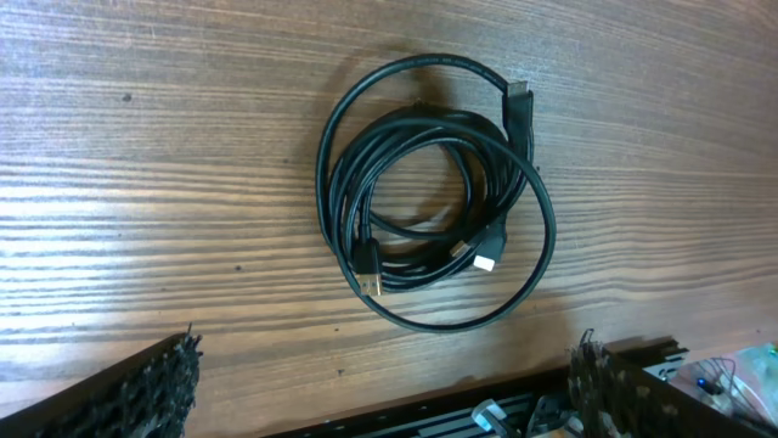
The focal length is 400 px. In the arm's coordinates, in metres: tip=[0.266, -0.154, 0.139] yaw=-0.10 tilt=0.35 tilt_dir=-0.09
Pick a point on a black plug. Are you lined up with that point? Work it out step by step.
Black plug: pixel (519, 97)
Spot straight below the gripper: (295, 167)
Offset right in the image ~ 0.112 m
Offset up in the image ~ 0.040 m
Image right, in the arm's axes = (cos(yaw), sin(yaw)) = (cos(-0.10), sin(-0.10)) = (0.995, -0.100)
Image up, in the arm's axes = (-sin(yaw), cos(yaw)) = (0.100, 0.995)
Move = offset right * image right + offset up * image up = 0.112 * (0.995, -0.100) + 0.040 * (0.100, 0.995) = (0.115, 0.029) m
Target = tip + move = (0.266, -0.154) + (0.115, 0.029) = (0.381, -0.125) m
Length of the move = sqrt(0.115**2 + 0.029**2) = 0.119 m
Lined up (within 0.02 m)? 0.119 >= 0.02, so no
